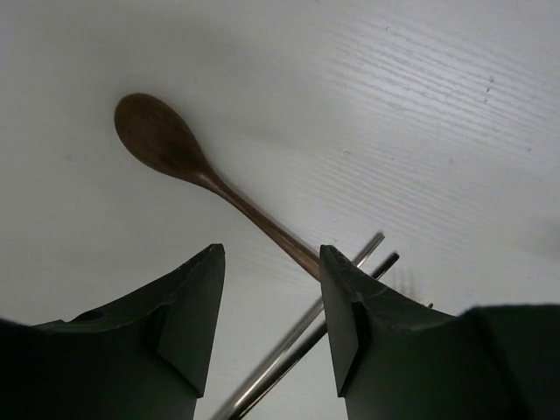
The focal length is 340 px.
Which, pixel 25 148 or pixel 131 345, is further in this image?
pixel 25 148

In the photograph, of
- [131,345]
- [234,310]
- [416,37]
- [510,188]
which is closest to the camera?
[131,345]

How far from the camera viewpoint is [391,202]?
204mm

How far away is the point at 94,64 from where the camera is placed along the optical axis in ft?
0.568

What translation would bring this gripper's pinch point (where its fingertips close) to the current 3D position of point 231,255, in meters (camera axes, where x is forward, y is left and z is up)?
(0.068, 0.027, -0.010)

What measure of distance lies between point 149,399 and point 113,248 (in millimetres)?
162

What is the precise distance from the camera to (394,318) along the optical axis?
69 mm

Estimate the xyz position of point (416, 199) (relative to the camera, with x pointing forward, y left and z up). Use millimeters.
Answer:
(204, -80, 9)

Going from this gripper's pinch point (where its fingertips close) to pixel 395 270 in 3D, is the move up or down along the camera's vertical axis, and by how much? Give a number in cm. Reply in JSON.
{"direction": "down", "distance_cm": 2.0}

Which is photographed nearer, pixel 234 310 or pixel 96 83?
pixel 96 83

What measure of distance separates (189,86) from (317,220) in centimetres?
10.4

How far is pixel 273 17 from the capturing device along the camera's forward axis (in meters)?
0.166

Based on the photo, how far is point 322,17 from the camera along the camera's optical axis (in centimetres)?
16.6

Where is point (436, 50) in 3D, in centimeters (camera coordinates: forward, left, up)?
(17.2, -7.8, 8.4)

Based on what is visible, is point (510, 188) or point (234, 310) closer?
point (510, 188)

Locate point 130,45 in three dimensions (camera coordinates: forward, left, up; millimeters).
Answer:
(170, 76, 85)

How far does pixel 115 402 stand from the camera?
6.2 centimetres

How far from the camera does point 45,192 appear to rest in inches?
7.86

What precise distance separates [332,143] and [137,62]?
11.0cm

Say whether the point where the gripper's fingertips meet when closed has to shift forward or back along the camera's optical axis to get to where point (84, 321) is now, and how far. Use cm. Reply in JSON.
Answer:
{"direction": "back", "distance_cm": 8.0}

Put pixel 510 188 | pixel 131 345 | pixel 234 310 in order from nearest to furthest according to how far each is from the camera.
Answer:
1. pixel 131 345
2. pixel 510 188
3. pixel 234 310

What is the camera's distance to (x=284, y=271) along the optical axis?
22.2cm

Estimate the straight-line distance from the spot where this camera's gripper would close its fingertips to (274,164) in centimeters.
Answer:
6.4

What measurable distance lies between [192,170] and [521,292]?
0.231 metres

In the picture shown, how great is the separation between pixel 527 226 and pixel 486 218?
28 millimetres

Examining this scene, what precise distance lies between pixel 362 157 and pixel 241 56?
0.276 feet

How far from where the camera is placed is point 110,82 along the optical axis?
6.96 inches
